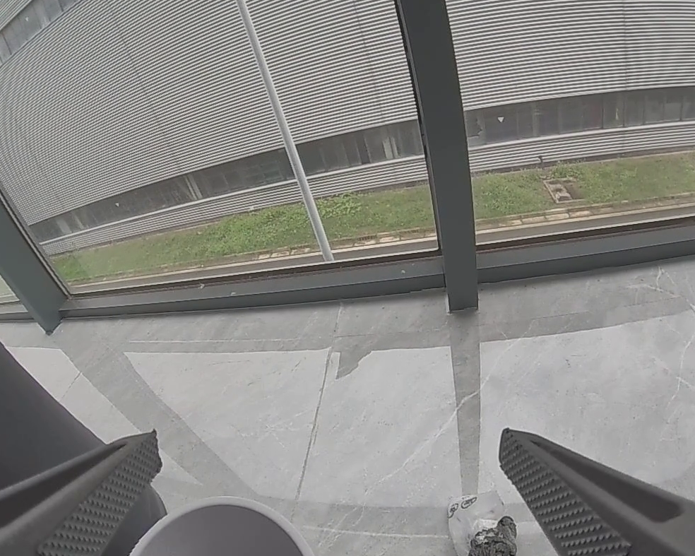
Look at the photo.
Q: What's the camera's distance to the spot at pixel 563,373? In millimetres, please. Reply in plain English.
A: Along the camera's viewing axis, the spot at pixel 563,373 is 610 mm out.
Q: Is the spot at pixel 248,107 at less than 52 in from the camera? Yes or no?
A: yes
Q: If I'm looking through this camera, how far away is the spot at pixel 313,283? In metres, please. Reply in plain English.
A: The distance between the lens and the spot at pixel 313,283 is 0.937 m.
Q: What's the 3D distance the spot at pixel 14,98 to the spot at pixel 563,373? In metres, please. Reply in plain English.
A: The segment joining the spot at pixel 14,98 and the spot at pixel 563,373 has a length of 1.527 m.
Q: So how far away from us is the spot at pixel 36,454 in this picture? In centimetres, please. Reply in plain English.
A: Relative to the camera, the spot at pixel 36,454 sits at a depth of 32.8 cm.
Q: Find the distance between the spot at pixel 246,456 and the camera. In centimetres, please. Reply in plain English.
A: Seen from the camera, the spot at pixel 246,456 lies at a depth of 64.4 cm.
